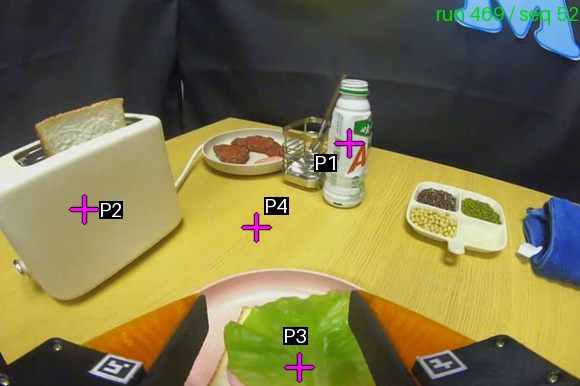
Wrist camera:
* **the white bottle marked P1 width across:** 5.7 centimeters
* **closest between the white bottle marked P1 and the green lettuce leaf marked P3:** the green lettuce leaf
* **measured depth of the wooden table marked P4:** 37.9 centimeters
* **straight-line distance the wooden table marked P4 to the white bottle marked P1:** 17.8 centimeters
